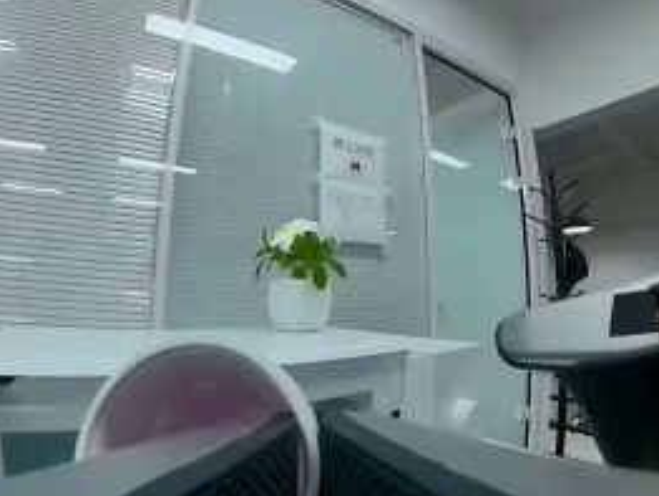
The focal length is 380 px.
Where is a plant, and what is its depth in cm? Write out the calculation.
Pixel: (298, 248)
Endpoints: (261, 245), (340, 261)
Size in the image = sqrt((340 - 261)^2 + (261 - 245)^2) = 81 px
Actual size: about 10.3 cm
Depth = focal length * actual size / size in the image = 380 * 10.3 / 81 = 48.3 cm
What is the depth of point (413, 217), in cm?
159.8
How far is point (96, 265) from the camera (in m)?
0.940
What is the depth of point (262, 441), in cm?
9.0
